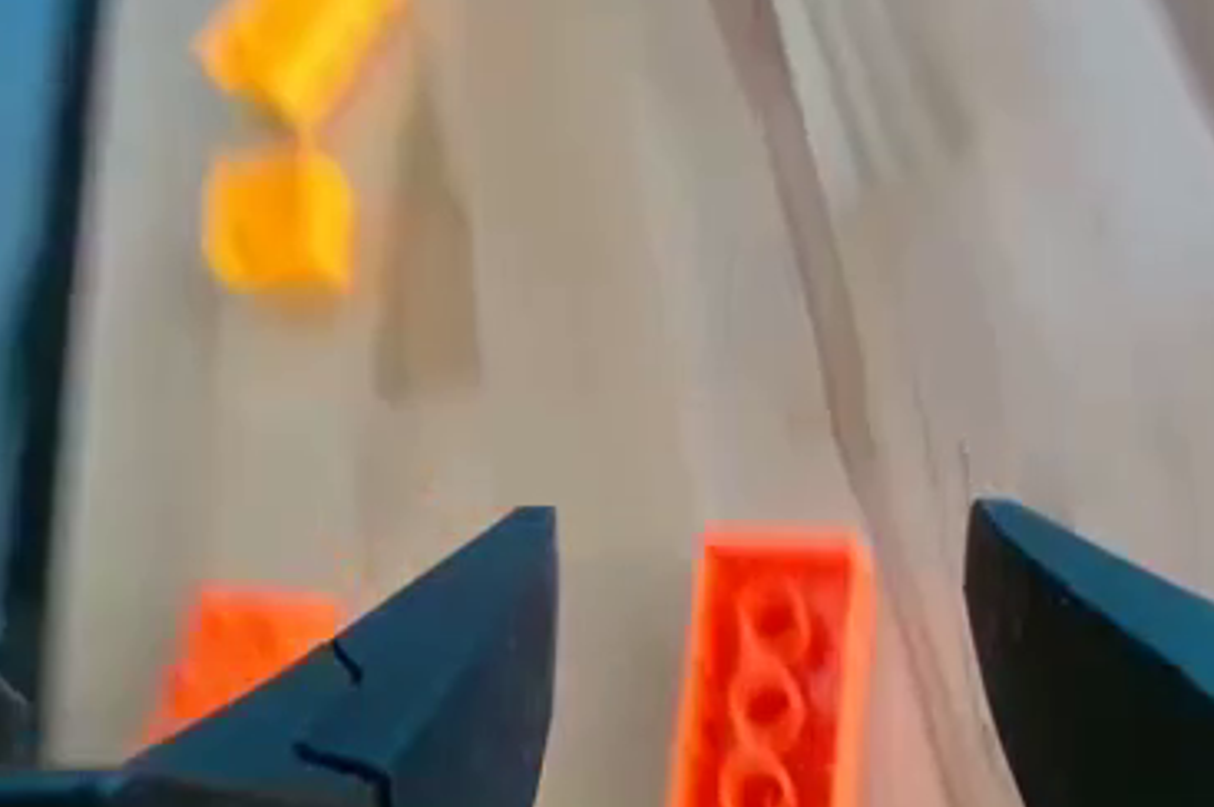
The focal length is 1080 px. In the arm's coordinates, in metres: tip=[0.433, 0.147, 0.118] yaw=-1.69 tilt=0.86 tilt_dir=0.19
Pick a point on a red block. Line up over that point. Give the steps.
Red block: at (769, 712)
Spot straight below the gripper: (929, 707)
Error right in the image ≈ -0.027 m
Error up in the image ≈ -0.002 m
Image right, in the arm's axes = (cos(yaw), sin(yaw)) = (cos(-1.69), sin(-1.69)) = (-0.119, -0.993)
Image up, in the arm's axes = (-sin(yaw), cos(yaw)) = (0.993, -0.119)
Move = error right × image right + error up × image up = -0.027 × (-0.119, -0.993) + (-0.002) × (0.993, -0.119) = (0.001, 0.027) m
Goal = tip + move = (0.433, 0.147) + (0.001, 0.027) = (0.434, 0.174) m
Distance to move = √(0.001² + 0.027²) = 0.027 m
Lined up before moving (within 0.02 m)? 0.027 ≥ 0.02, so no
